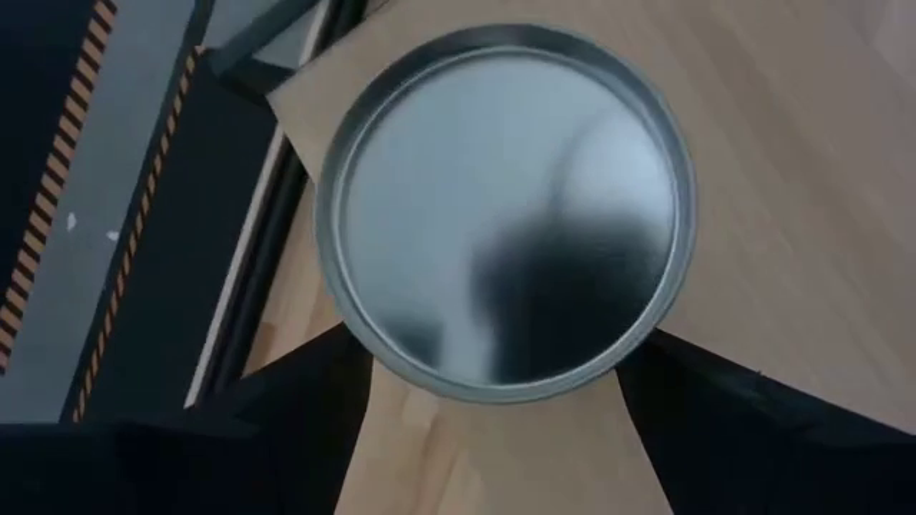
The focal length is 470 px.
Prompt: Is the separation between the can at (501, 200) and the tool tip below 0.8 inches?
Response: nope

